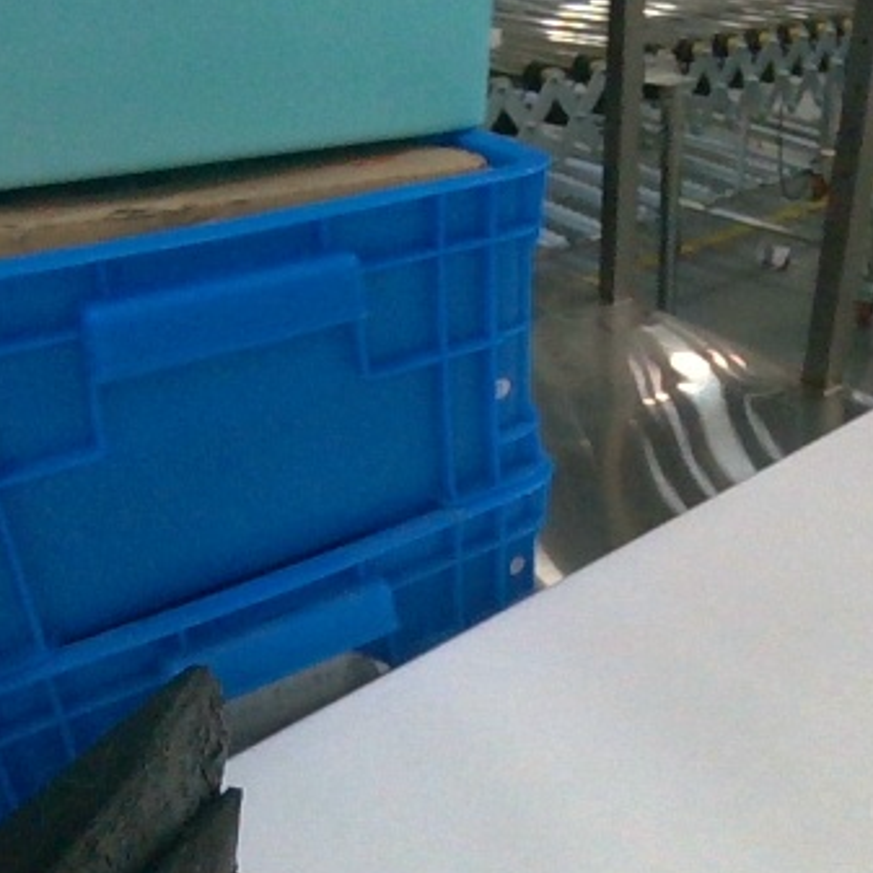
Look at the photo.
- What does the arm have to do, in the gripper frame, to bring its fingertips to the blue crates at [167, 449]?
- It's 16.4 centimetres left, 13.0 centimetres down and 27.9 centimetres forward.
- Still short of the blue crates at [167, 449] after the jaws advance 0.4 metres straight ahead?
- No
